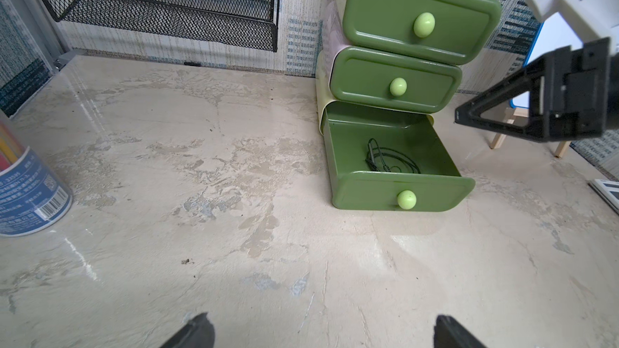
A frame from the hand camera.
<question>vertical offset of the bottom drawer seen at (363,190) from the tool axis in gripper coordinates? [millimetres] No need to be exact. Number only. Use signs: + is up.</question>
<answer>-44</answer>
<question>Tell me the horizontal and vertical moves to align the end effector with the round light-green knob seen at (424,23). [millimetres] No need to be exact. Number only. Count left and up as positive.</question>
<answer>[-116, +131]</answer>
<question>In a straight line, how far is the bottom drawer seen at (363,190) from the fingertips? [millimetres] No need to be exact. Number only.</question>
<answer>220</answer>
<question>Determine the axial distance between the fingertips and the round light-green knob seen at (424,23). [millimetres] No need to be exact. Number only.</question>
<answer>267</answer>
